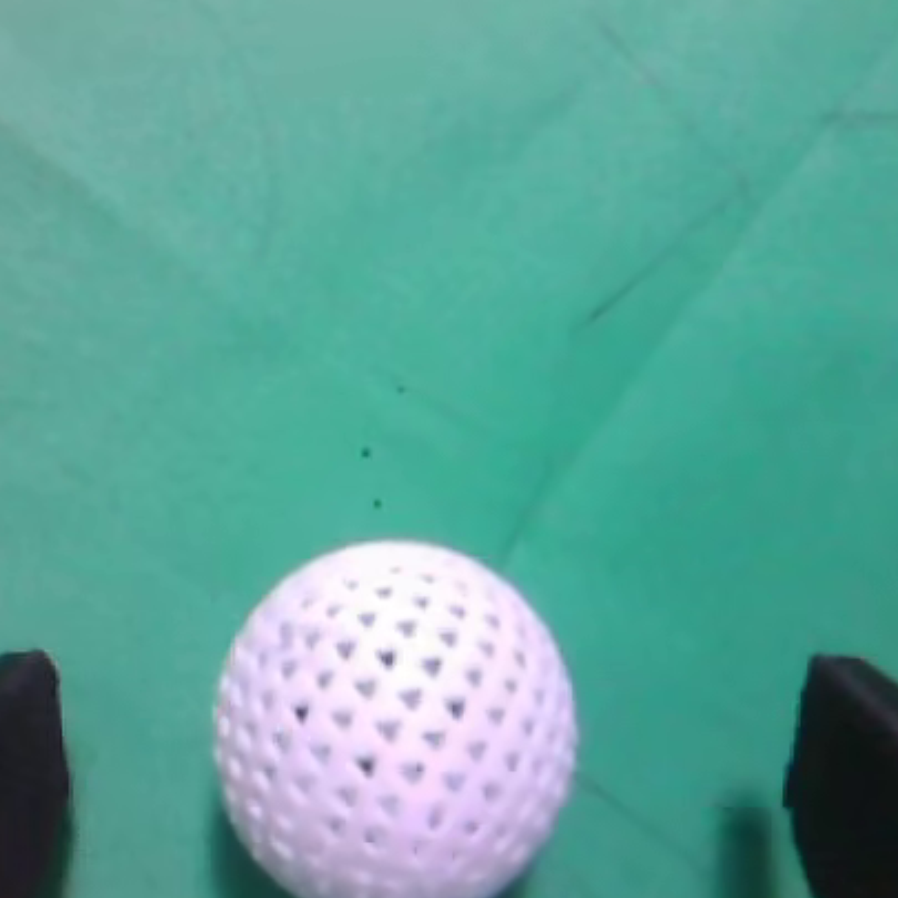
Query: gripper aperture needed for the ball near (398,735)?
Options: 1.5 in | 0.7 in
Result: 1.5 in
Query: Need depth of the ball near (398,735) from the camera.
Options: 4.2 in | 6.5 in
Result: 4.2 in
